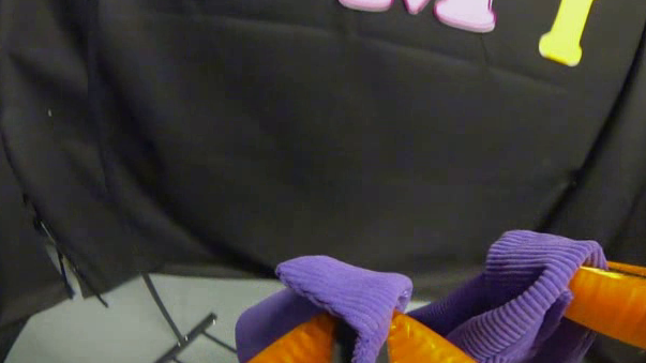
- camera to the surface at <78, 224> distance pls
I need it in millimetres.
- Approx. 865 millimetres.
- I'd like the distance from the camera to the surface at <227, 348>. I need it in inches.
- Approx. 35.7 inches.
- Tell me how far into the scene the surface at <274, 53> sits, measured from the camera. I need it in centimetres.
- Approx. 62.3 centimetres.
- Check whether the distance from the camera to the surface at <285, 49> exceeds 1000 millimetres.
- No.
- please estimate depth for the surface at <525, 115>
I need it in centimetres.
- Approx. 74.0 centimetres.
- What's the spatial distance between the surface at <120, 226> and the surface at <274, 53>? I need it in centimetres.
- Approx. 74.2 centimetres.
